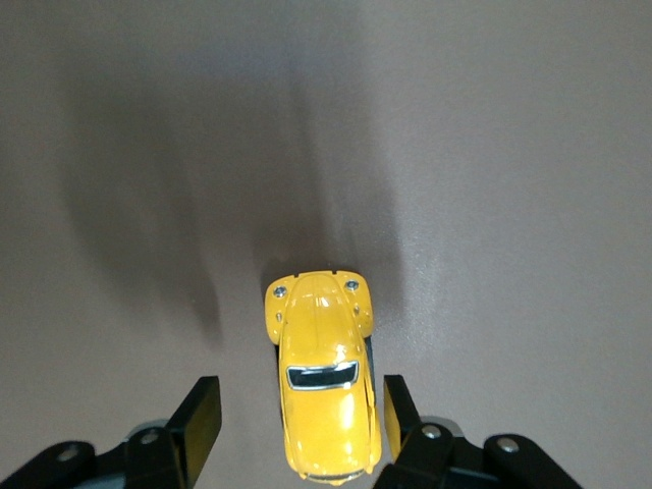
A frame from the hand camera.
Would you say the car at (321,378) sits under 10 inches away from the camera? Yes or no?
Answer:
Yes.
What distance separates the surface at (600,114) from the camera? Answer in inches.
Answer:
6.8 inches.
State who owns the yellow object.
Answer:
I can't tell from the photo.
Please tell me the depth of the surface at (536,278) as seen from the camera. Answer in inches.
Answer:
7.3 inches.
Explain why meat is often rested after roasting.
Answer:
Resting lets the juices redistribute so that less is lost when the meat is cut.
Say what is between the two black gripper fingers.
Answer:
The rear part of a yellow toy car is between the gripper fingers.
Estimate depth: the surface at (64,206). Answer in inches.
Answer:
7.0 inches.
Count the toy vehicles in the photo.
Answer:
There is one toy vehicle.
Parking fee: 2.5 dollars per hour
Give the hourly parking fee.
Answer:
2.5 dollars per hour
